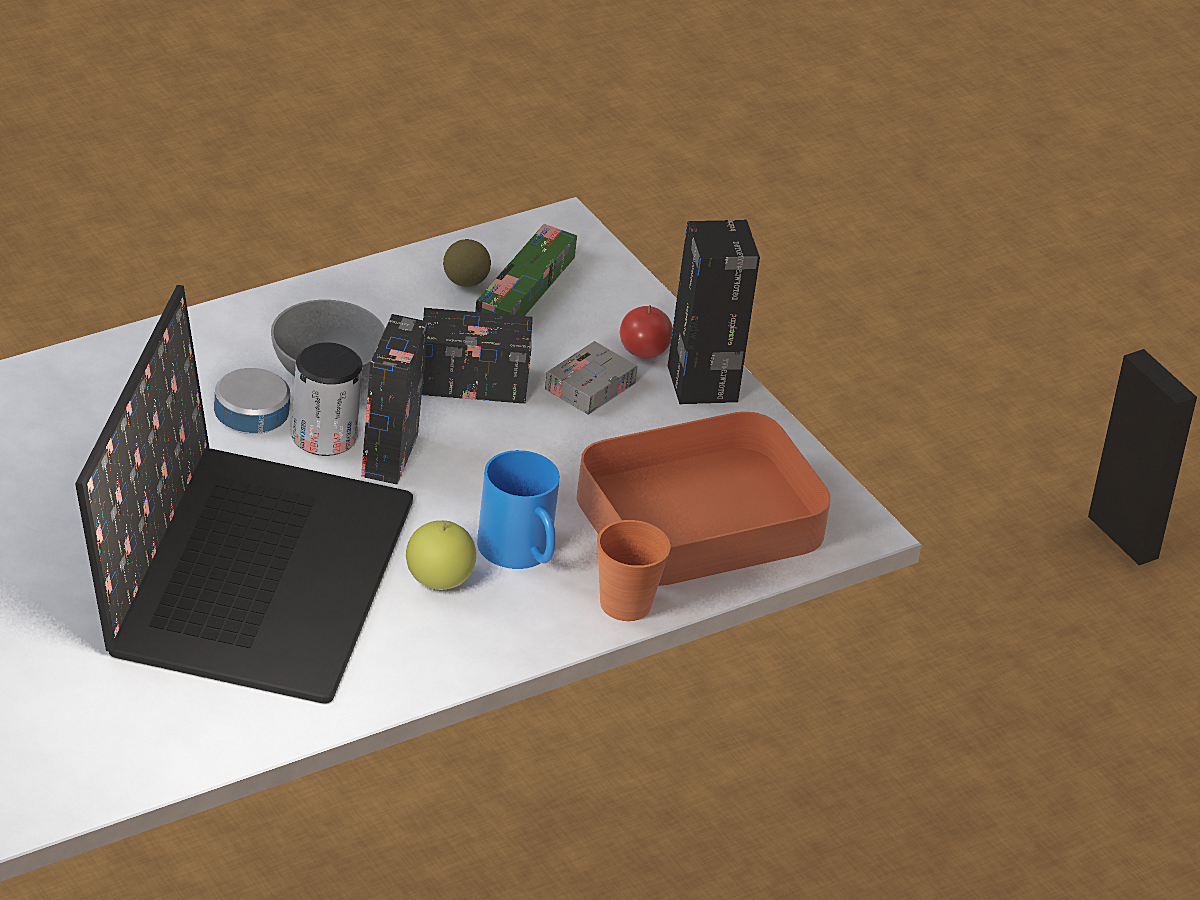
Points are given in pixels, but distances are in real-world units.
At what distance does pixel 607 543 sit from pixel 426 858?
1.08 meters

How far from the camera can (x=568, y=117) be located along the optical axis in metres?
6.85

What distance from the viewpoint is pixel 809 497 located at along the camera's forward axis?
4.67 meters

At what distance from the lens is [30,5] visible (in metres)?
6.95

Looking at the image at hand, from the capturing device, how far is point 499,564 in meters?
4.55

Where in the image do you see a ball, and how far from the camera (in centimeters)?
[467, 263], 491.1 centimeters

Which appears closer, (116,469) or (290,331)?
(116,469)

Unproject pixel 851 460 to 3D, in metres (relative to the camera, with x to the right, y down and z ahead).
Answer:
(0.375, 0.016, 6.212)

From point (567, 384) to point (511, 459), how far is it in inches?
9.62

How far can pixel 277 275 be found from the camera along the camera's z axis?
21.100 feet

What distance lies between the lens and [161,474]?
14.721 ft

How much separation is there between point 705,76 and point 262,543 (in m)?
2.62

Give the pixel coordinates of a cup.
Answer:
(630, 567)

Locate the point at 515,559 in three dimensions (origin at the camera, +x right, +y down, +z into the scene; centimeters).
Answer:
(-9.2, 12.0, 454.6)

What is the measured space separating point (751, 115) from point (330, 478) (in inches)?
95.21

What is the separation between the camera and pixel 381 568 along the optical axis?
4.51 metres

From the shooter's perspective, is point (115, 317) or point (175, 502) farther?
point (115, 317)

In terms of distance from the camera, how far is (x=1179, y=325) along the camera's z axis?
258.37 inches

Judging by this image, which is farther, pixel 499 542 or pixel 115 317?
pixel 115 317
